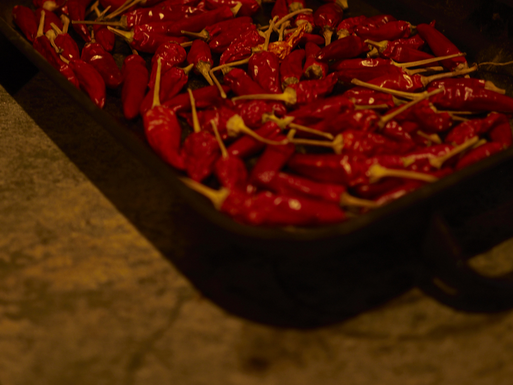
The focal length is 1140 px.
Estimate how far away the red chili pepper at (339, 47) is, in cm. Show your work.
Edge pixels: (316, 58), (364, 41)
True size ≈ 2.8 cm
Size in the image = √((364 − 316)² + (58 − 41)²) = 51 px
Depth = focal length × true size ÷ size in the image = 1140 × 2.8 ÷ 51 = 62.6 cm
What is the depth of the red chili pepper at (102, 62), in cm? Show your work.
Edge pixels: (85, 44), (121, 83)
True size ≈ 2.9 cm
Size in the image = √((121 − 85)² + (83 − 44)²) = 53 px
Depth = focal length × true size ÷ size in the image = 1140 × 2.9 ÷ 53 = 62.4 cm
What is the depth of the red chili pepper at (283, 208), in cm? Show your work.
Edge pixels: (222, 208), (340, 208)
True size ≈ 5.3 cm
Size in the image = 340 − 222 = 118 px
Depth = focal length × true size ÷ size in the image = 1140 × 5.3 ÷ 118 = 51.2 cm
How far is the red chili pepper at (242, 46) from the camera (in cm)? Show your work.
Edge pixels: (219, 64), (257, 30)
True size ≈ 2.9 cm
Size in the image = √((257 − 219)² + (64 − 30)²) = 51 px
Depth = focal length × true size ÷ size in the image = 1140 × 2.9 ÷ 51 = 64.8 cm
